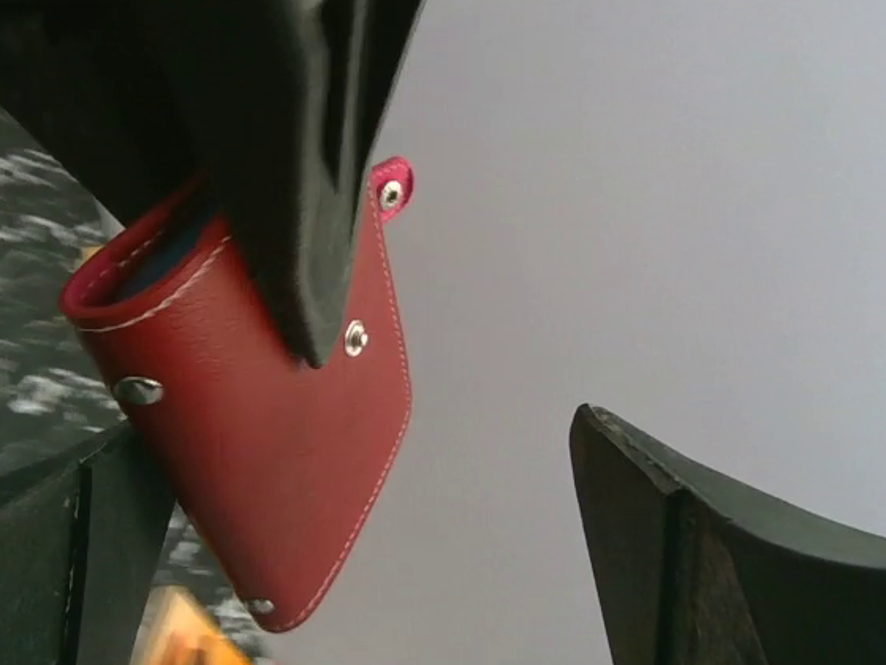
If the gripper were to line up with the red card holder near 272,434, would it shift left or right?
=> left
